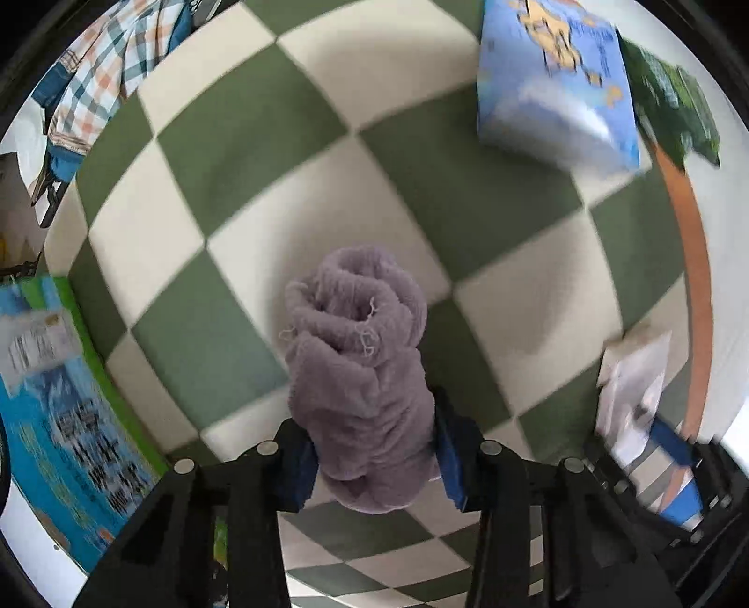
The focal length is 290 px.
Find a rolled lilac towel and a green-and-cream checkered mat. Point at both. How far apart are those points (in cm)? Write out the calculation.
Rolled lilac towel: at (358, 374), depth ~ 8.4 cm
Green-and-cream checkered mat: at (262, 141), depth ~ 9.5 cm
Offset across the image ~ 9.9 cm
Depth offset = 9.5 - 8.4 = 1.1 cm
Total distance = sqrt(offset across the image**2 + depth offset**2) = sqrt(9.9**2 + 1.1**2) = 10.0 cm
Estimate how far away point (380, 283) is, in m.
0.10
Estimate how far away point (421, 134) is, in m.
0.09
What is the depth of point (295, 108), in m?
0.09
